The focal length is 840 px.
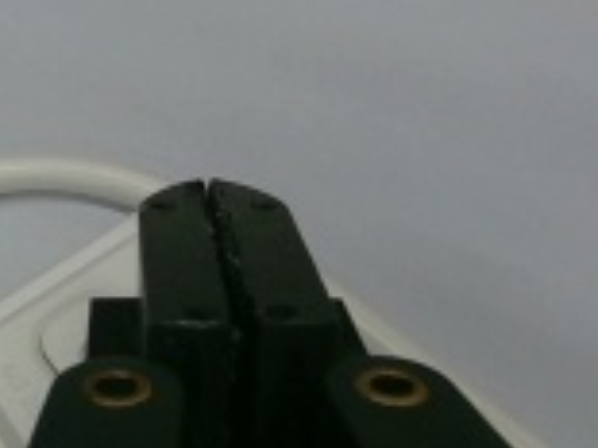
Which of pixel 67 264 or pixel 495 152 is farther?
pixel 495 152

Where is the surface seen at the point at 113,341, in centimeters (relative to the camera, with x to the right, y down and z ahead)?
(-1.9, 1.2, 8.3)

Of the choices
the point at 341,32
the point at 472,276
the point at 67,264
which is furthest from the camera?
the point at 341,32

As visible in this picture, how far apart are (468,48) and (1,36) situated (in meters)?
0.109

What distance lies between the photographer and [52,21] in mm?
193

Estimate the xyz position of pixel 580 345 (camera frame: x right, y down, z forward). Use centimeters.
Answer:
(4.9, 2.2, 16.5)

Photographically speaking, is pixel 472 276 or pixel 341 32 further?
pixel 341 32

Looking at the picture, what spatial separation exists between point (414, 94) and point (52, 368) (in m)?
0.108

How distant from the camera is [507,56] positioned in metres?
0.204

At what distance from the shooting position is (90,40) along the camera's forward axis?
191mm

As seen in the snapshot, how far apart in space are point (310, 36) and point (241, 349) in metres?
0.134

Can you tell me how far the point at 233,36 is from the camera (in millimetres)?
197

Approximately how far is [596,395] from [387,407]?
101mm

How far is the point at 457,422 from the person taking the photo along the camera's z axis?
0.228ft

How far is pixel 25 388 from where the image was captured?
118 millimetres

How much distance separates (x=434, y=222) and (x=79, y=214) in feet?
0.233

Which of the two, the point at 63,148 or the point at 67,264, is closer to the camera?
the point at 67,264

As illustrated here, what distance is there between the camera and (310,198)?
6.89 inches

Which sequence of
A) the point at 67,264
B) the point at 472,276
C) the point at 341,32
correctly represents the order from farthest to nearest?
1. the point at 341,32
2. the point at 472,276
3. the point at 67,264

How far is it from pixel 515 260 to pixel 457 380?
1.15 inches

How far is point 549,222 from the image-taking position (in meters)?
0.180

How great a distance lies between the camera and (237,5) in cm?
20.3

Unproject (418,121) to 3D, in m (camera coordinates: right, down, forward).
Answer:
(0.025, -0.022, 0.190)
